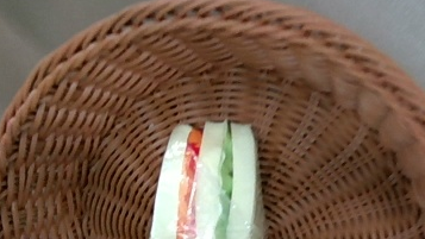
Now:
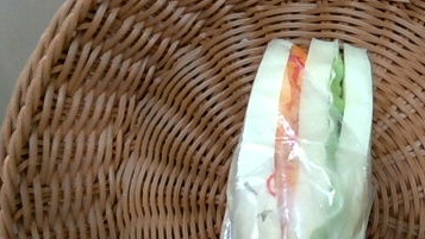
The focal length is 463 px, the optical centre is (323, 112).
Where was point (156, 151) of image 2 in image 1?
[108, 226]
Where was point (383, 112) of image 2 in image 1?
[277, 161]
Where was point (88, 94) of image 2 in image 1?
[37, 201]
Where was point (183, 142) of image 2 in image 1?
[127, 216]
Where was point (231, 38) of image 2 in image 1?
[141, 125]
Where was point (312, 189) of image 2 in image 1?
out of view
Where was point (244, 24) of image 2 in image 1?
[148, 110]
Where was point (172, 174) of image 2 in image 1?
out of view
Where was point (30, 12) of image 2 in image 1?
out of view
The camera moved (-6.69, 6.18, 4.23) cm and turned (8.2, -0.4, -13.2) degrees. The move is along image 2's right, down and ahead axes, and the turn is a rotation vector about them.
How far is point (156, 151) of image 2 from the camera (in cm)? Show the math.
In image 1: (108, 226)
Lens distortion: small
With the camera's turn undone = (108, 226) rotated by (-8.2, 0.4, 13.2) degrees = (75, 243)
Parallax in y = 243 - 151 = 92 px
Pixels from centre = 243 - 112 = 131 px
Depth = (focal length * move down - pixels from centre * move ahead) / parallax = (463 * 6.18 - 131 * 4.23) / 92 = (2861.34 - 554.13) / 92 = 2307.21 / 92 = 25.1 cm
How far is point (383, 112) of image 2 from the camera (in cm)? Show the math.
In image 1: (277, 161)
Lens distortion: small
With the camera's turn undone = (277, 161) rotated by (-8.2, 0.4, 13.2) degrees = (261, 217)
Parallax in x = 261 - 383 = -122 px
Pixels from centre = 261 - 323 = -62 px
Depth = (focal length * move right - pixels from centre * move ahead) / parallax = (463 * (-6.69) - (-62) * 4.23) / (-122) = (-3097.47 - (-262.26)) / (-122) = -2835.21 / (-122) = 23.2 cm
